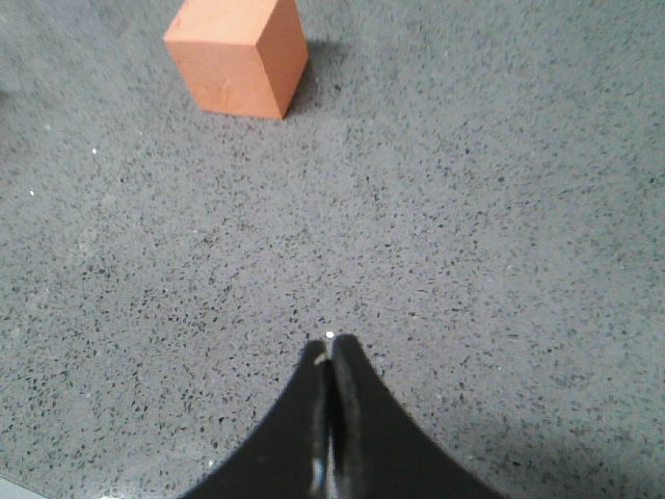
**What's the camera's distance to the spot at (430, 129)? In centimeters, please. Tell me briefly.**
31.1 cm, roughly.

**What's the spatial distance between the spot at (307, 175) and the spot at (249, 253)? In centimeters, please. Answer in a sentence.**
The distance is about 6.0 cm.

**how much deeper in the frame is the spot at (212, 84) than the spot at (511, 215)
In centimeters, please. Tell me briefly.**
Estimated 5.5 cm.

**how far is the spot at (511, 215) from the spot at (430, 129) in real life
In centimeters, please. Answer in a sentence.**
My estimate is 7.6 cm.

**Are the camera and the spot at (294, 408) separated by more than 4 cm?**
yes

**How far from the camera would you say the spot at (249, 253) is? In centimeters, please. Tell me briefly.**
Somewhere near 28.8 cm.

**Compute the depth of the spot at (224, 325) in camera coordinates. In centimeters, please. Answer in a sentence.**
It's roughly 26.8 cm from the lens.

